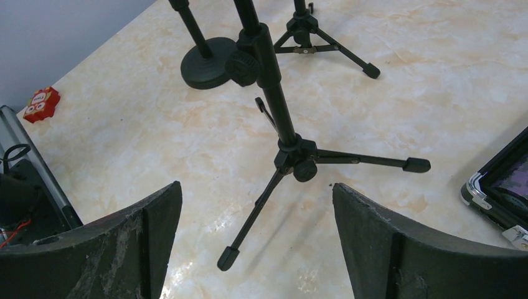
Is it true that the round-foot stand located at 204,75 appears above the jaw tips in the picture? yes
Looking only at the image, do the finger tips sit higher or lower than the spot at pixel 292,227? higher
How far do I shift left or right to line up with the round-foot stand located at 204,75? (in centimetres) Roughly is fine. left by 9 centimetres
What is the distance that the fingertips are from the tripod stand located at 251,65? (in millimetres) ~72 millimetres
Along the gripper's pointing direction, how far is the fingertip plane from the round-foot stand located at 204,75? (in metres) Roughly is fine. ~0.29 metres
